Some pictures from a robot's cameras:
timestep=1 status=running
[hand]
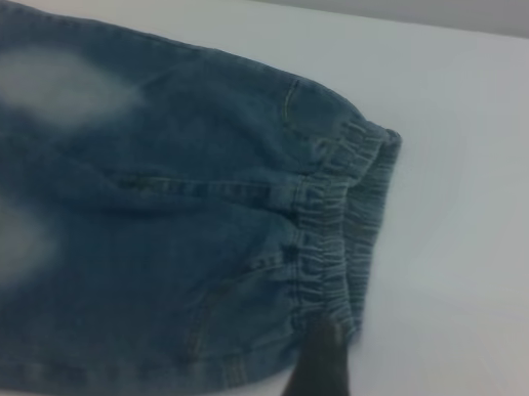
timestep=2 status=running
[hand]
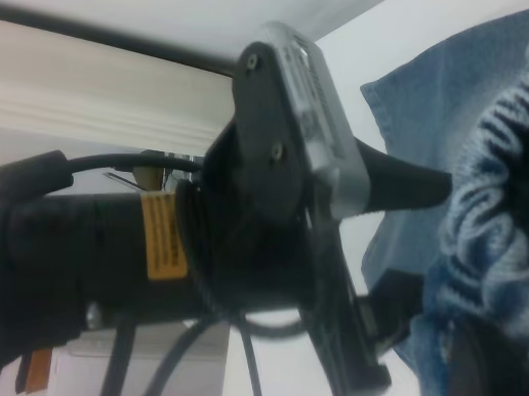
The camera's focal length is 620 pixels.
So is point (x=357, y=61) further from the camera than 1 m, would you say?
No

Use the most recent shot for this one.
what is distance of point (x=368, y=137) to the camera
Somewhere near 0.617 m.

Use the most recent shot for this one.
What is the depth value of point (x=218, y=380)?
About 3.187 m.

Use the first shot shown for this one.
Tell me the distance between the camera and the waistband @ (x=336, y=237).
The waistband @ (x=336, y=237) sits about 0.514 m away.

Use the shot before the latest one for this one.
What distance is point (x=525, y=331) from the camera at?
0.472 m.

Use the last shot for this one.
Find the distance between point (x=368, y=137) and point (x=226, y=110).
Around 0.448 m, point to point.

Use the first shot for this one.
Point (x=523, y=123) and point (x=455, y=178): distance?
Around 0.111 m.

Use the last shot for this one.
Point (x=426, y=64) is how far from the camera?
Depth: 0.438 m.

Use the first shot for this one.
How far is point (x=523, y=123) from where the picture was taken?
Roughly 0.621 m.

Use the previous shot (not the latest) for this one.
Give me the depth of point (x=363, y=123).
I'd say 0.605 m.

